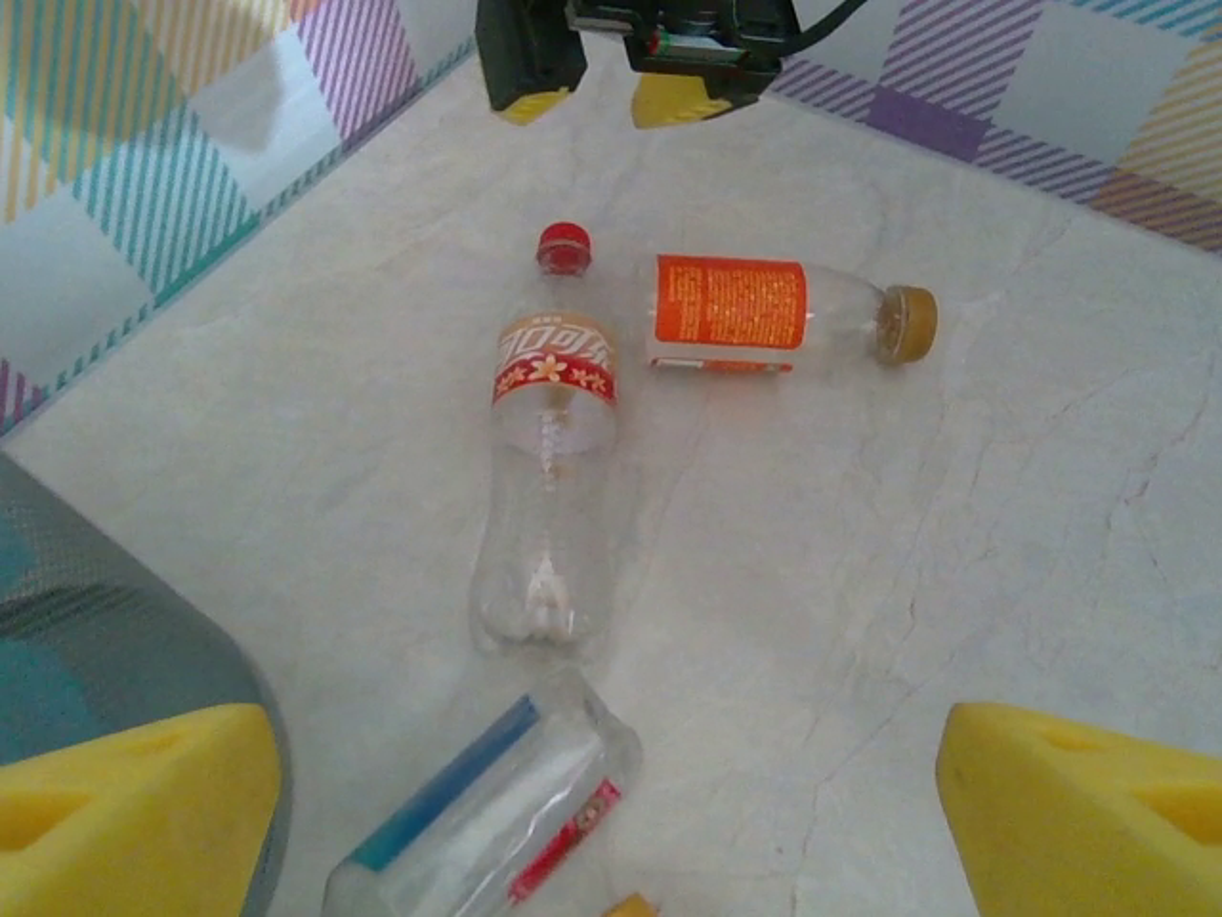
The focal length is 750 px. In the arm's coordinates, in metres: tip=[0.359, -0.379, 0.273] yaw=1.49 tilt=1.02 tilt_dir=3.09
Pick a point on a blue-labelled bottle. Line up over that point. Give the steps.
Blue-labelled bottle: pixel (482, 820)
Spot straight below the gripper: (626, 875)
Offset right in the picture ≈ -0.052 m
Offset up in the picture ≈ 0.016 m
Picture right, in the arm's axes = (cos(yaw), sin(yaw)) = (cos(1.49), sin(1.49)) = (0.081, 0.997)
Picture up, in the arm's axes = (-sin(yaw), cos(yaw)) = (-0.997, 0.081)
Move = offset right * picture right + offset up * picture up = -0.052 * (0.081, 0.997) + 0.016 * (-0.997, 0.081) = (-0.020, -0.051) m
Goal = tip + move = (0.359, -0.379) + (-0.020, -0.051) = (0.339, -0.430) m
Length of the move = sqrt((-0.020)^2 + (-0.051)^2) = 0.055 m
Lined up before moving (within 0.02 m)? 0.055 >= 0.02, so no
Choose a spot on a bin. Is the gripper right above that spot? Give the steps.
Bin: pixel (105, 633)
Spot straight below the gripper: (626, 875)
Offset right in the picture ≈ -0.146 m
Offset up in the picture ≈ 0.052 m
Picture right, in the arm's axes = (cos(yaw), sin(yaw)) = (cos(1.49), sin(1.49)) = (0.081, 0.997)
Picture up, in the arm's axes = (-sin(yaw), cos(yaw)) = (-0.997, 0.081)
Move = offset right * picture right + offset up * picture up = -0.146 * (0.081, 0.997) + 0.052 * (-0.997, 0.081) = (-0.064, -0.141) m
Goal = tip + move = (0.359, -0.379) + (-0.064, -0.141) = (0.295, -0.520) m
Length of the move = sqrt((-0.064)^2 + (-0.141)^2) = 0.155 m
Lined up (within 0.02 m)? 0.155 >= 0.02, so no
